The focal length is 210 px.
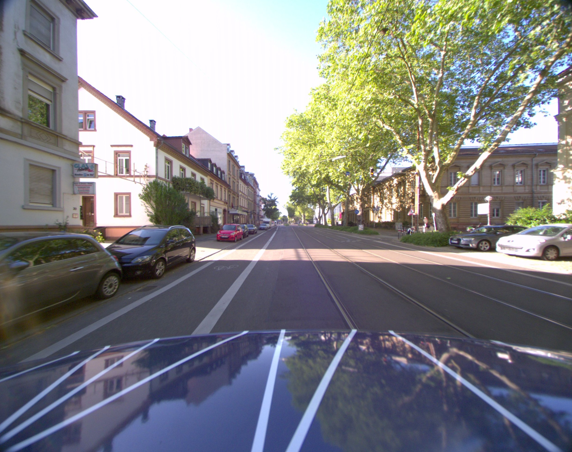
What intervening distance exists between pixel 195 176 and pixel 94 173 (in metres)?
14.8

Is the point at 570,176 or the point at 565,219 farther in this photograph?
the point at 570,176

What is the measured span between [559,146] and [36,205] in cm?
3343

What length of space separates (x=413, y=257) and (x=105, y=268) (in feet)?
36.5

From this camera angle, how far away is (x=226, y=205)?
3746cm

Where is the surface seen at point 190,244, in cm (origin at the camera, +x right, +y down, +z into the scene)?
(-404, 76, 892)

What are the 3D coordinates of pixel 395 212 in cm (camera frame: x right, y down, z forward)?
(2167, -261, 4173)

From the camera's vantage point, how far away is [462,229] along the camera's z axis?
28.9 m

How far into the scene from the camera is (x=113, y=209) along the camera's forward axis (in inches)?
656

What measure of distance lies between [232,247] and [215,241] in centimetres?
312

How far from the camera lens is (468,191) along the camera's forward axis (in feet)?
94.6

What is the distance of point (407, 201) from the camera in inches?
1443

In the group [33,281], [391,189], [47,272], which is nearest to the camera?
[33,281]

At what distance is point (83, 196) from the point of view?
33.0 ft

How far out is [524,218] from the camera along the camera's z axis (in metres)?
15.8

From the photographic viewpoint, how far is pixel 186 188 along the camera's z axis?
19379mm

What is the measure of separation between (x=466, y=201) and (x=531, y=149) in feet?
42.3

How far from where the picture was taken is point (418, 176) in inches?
700

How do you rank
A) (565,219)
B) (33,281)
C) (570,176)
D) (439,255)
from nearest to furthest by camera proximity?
(33,281) → (439,255) → (565,219) → (570,176)

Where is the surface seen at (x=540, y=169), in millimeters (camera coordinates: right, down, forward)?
(33757, -7473, 28176)

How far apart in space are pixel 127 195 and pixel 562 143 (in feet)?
113

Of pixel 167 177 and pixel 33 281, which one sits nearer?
pixel 33 281

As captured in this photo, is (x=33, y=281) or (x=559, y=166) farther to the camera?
(x=559, y=166)
